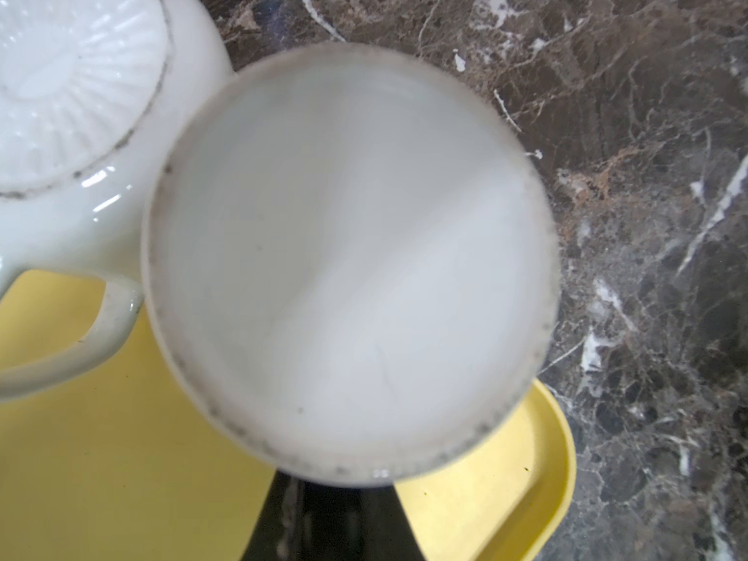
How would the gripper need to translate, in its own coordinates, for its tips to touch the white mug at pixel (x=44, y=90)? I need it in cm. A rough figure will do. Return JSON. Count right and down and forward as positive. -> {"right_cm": -7, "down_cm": -9, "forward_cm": 3}
